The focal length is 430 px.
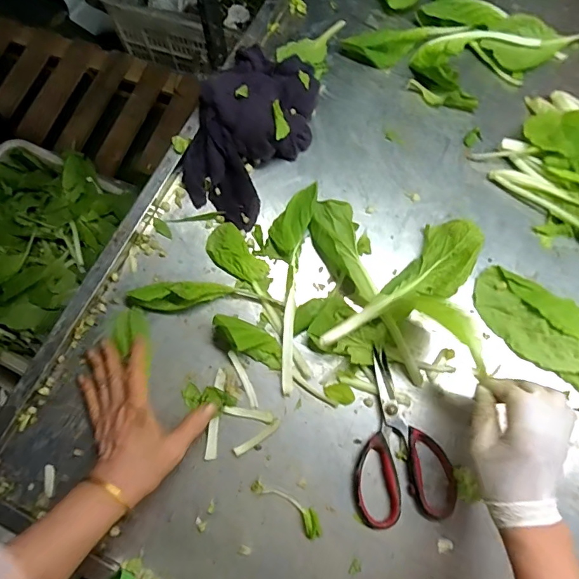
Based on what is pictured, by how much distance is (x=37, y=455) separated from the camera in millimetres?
463

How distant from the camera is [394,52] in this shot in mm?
608

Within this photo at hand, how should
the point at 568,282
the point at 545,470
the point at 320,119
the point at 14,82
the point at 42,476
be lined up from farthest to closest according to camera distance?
the point at 14,82 → the point at 320,119 → the point at 568,282 → the point at 42,476 → the point at 545,470

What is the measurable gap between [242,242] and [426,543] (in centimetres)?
38.7

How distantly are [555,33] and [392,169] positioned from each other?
31.5 centimetres

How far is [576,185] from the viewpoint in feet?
1.735

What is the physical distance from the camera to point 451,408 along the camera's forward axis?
0.486m

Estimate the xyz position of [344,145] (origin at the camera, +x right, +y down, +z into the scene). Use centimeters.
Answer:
(7.4, -19.4, 57.9)

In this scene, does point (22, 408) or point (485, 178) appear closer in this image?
point (22, 408)

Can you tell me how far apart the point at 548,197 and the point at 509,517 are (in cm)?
38.2

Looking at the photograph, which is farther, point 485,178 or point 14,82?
point 14,82

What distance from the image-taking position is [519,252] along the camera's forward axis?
53.8 cm

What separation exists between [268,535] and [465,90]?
616mm

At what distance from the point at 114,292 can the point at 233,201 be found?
0.184 metres

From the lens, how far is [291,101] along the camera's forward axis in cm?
56.2

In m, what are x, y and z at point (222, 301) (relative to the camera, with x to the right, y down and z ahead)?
(-0.081, 0.014, 0.516)

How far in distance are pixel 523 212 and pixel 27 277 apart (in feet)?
2.994

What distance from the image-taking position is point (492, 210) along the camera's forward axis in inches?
21.82

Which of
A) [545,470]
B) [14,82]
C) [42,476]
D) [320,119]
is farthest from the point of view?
[14,82]

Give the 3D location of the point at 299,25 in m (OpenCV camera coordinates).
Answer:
(0.015, -0.387, 0.628)

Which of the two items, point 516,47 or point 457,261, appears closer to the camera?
point 457,261

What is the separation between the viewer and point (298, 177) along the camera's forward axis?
0.562m

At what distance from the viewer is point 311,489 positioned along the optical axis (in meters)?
0.466
